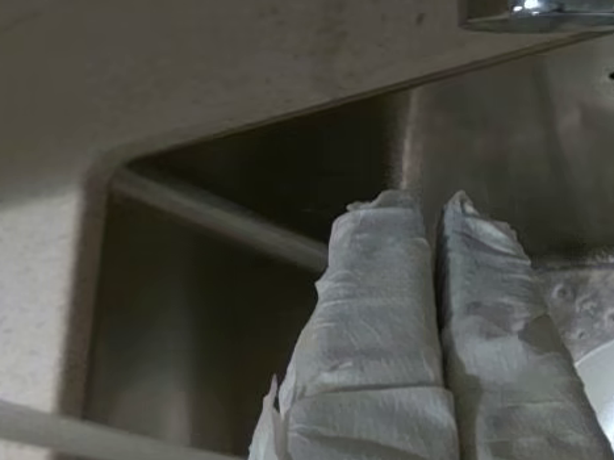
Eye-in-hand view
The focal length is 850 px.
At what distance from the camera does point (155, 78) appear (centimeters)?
34.7
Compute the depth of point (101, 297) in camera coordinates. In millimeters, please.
354
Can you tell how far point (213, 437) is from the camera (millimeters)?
390
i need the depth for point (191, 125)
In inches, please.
12.8
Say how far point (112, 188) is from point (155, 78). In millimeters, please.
49
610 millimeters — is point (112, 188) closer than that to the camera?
Yes
